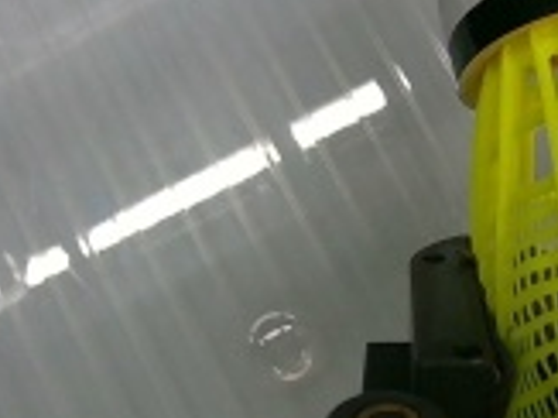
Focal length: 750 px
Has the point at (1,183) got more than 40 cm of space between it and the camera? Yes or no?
No

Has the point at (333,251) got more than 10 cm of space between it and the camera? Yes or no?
Yes

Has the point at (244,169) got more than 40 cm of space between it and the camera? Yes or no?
No

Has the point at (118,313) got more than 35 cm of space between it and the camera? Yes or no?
No

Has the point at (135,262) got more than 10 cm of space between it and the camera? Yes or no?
Yes

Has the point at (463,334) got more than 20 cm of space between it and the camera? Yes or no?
No

